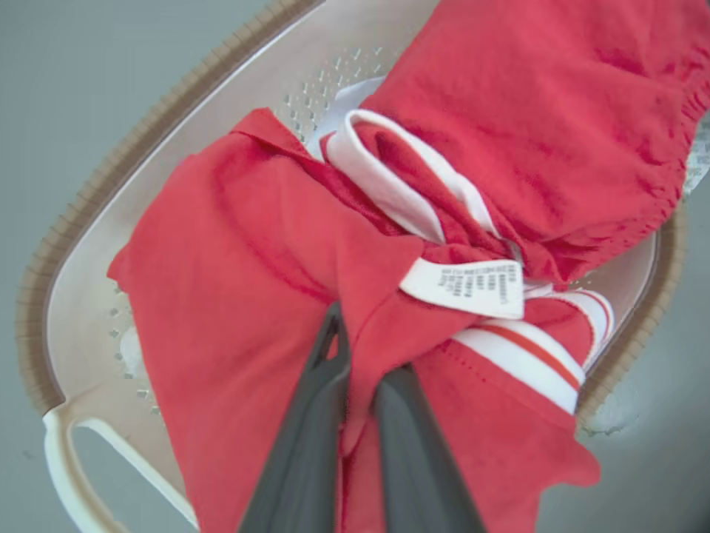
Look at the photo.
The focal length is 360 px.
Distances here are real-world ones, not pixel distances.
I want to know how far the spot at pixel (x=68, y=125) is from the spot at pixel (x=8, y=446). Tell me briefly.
About 30.2 centimeters apart.

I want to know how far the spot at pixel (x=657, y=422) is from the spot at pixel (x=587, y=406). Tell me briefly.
About 25.1 centimeters apart.

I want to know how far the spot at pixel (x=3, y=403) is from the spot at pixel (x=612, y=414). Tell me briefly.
About 56.0 centimeters apart.

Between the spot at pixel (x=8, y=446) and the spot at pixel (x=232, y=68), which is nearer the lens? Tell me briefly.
The spot at pixel (x=232, y=68).

